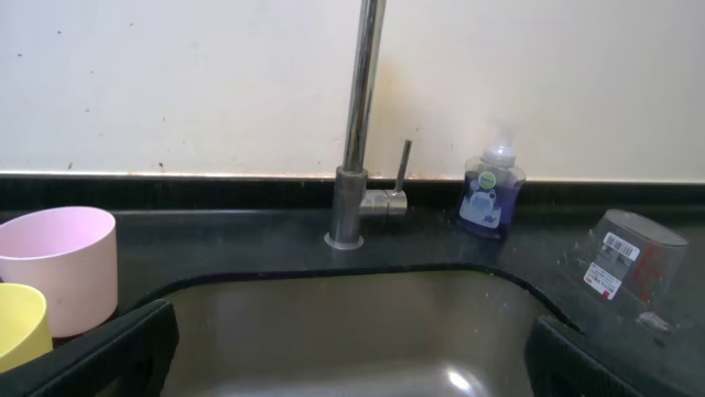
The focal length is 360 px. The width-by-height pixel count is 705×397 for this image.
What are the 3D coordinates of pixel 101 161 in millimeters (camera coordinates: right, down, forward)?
(-302, -49, 435)

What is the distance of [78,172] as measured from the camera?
432 mm

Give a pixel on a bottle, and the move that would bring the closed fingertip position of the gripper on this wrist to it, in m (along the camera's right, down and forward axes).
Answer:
[490,190], offset (0.190, -0.047, 0.391)

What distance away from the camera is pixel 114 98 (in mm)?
410

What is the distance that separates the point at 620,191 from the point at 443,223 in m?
0.392

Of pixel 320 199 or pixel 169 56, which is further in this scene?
pixel 320 199

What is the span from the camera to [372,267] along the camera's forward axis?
40.7cm

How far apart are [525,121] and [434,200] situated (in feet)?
0.628

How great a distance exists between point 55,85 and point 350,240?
369mm

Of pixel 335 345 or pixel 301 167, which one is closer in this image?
pixel 335 345

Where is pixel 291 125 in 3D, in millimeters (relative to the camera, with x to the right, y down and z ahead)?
(-77, -100, 471)

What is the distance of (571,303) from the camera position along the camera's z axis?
39.6cm

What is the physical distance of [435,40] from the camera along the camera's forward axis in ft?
1.574

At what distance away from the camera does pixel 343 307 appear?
1.346 feet

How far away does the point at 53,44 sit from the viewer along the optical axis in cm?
37.6

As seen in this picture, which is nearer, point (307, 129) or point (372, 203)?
point (372, 203)

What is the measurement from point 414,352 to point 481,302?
10.7 cm

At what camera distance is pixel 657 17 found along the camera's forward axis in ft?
1.791
